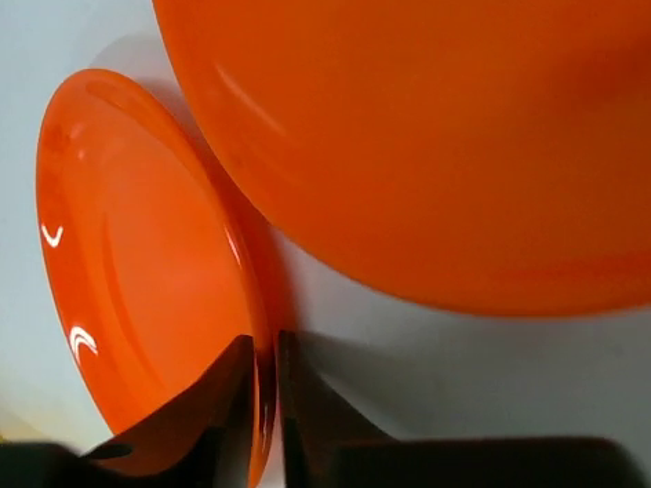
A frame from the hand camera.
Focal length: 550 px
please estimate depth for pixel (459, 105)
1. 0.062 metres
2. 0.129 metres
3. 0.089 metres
3

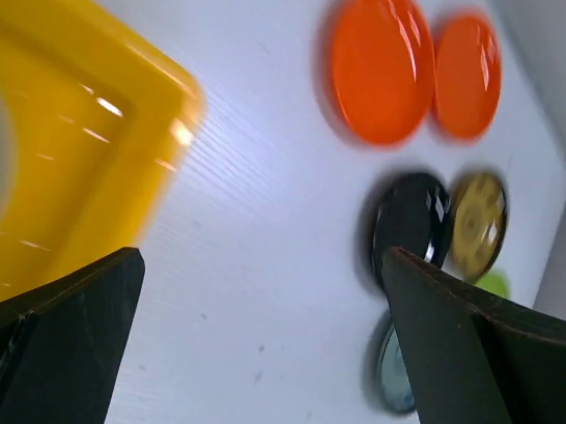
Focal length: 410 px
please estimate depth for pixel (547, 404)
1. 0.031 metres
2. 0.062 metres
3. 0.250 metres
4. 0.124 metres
2

